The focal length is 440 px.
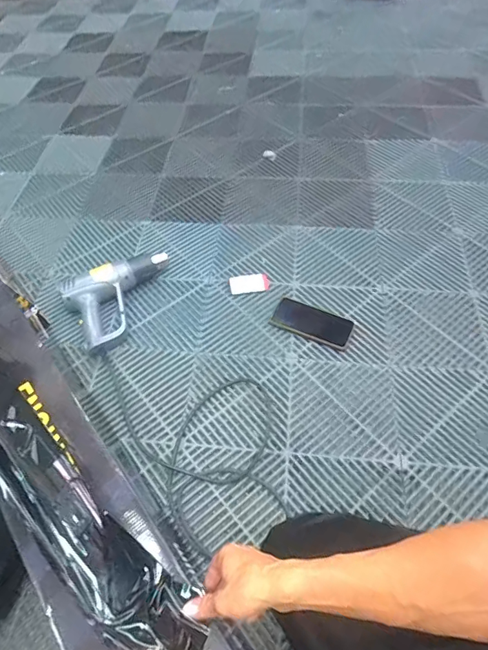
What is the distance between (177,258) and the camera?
1.089 meters

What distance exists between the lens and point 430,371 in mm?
899

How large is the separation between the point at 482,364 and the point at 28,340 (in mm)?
878

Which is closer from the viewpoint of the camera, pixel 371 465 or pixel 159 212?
pixel 371 465

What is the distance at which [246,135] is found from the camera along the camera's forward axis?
1.452 meters

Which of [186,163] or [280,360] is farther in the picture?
[186,163]

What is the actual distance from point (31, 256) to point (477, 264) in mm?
1123

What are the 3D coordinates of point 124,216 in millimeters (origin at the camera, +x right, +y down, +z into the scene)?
(-331, -301, 1214)

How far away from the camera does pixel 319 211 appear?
1196 mm

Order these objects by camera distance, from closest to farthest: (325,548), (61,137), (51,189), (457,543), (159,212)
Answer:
1. (457,543)
2. (325,548)
3. (159,212)
4. (51,189)
5. (61,137)

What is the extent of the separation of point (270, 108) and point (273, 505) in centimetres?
136.2

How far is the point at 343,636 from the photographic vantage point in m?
0.491

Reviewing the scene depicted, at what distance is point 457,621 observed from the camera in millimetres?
354

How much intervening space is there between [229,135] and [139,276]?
71.0cm

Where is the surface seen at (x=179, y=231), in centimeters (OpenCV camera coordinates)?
(-17.1, -24.8, 116.0)

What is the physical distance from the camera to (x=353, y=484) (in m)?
0.767

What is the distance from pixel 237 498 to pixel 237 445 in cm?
9.2

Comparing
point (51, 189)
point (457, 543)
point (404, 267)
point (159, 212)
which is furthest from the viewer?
point (51, 189)

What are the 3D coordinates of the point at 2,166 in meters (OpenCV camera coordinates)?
(-0.776, -0.511, 1.410)

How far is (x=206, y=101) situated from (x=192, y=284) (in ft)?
3.063

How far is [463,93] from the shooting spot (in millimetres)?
1695

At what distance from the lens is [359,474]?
77.7 cm

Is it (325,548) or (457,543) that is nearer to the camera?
(457,543)
